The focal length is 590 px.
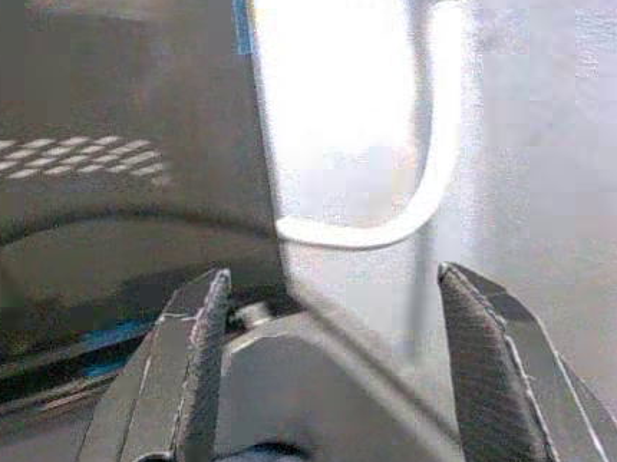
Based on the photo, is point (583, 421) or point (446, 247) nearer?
point (583, 421)

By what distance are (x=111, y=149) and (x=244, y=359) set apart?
167 millimetres

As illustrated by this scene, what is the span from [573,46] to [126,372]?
69.0cm

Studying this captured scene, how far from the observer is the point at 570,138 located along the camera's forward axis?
68.1cm

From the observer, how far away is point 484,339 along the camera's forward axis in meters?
0.089

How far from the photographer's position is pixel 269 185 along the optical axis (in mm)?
392

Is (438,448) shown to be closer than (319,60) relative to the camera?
Yes

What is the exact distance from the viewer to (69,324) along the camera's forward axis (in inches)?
13.57

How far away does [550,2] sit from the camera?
63.8 cm

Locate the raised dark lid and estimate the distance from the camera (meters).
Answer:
(10, 144), 0.298 meters

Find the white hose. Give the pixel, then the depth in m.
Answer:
(422, 210), 0.649 m

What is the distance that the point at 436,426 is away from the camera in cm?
37.5

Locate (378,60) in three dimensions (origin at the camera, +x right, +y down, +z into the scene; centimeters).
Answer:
(6.9, -17.1, 58.9)

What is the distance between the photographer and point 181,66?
1.092 feet

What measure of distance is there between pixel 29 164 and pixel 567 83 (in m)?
0.585

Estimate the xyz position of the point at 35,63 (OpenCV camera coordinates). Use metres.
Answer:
(-0.142, -0.087, 0.291)

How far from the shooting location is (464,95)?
0.638 metres

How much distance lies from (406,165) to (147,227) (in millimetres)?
351

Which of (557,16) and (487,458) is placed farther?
(557,16)
